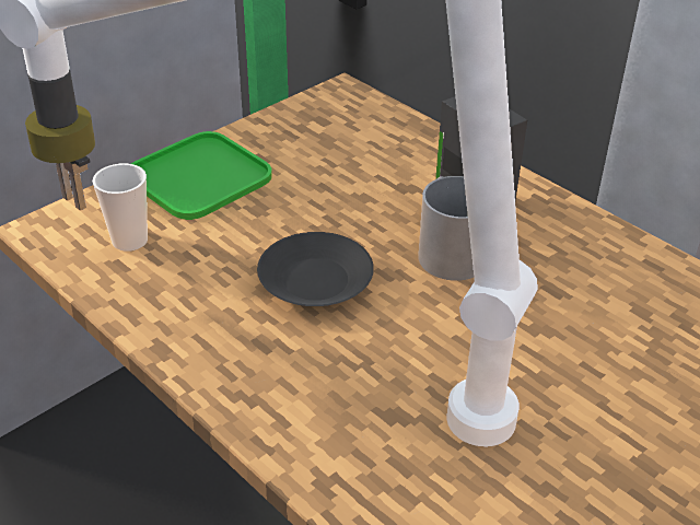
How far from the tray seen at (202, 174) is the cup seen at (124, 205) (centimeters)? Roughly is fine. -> About 21cm apart.
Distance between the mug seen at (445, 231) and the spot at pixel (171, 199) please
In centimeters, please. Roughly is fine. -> Straight line: 41cm.
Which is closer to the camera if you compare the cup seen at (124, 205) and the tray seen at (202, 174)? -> The cup is nearer.
